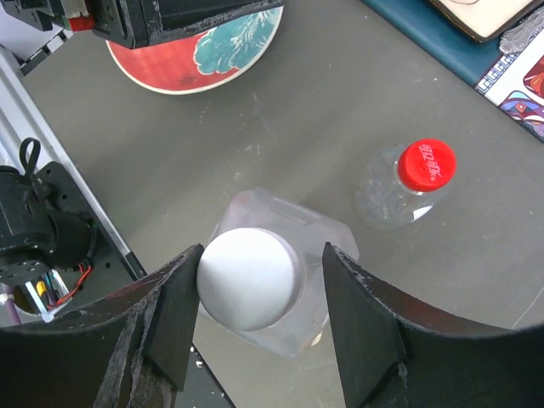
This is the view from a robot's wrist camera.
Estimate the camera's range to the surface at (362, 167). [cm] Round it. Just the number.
35
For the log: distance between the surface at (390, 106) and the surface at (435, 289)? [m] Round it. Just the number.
0.19
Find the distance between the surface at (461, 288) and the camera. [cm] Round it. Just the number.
32
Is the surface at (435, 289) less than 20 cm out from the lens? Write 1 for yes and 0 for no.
0
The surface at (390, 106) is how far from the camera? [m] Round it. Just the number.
0.35
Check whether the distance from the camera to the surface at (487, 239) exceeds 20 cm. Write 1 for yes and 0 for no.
1
